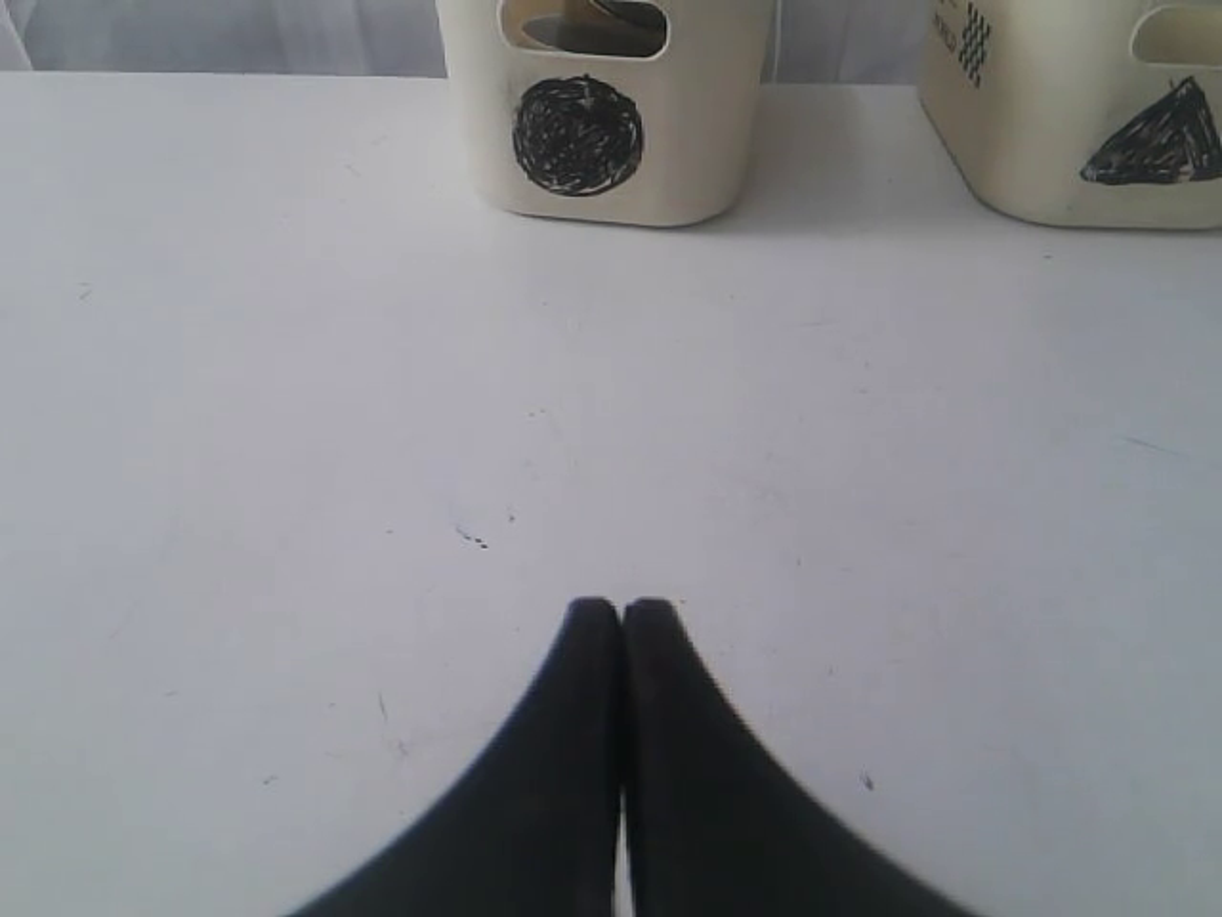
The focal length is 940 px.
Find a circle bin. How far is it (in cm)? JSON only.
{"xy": [608, 109], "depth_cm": 45.2}
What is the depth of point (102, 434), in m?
0.368
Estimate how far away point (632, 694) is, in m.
0.091
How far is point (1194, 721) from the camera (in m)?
0.277
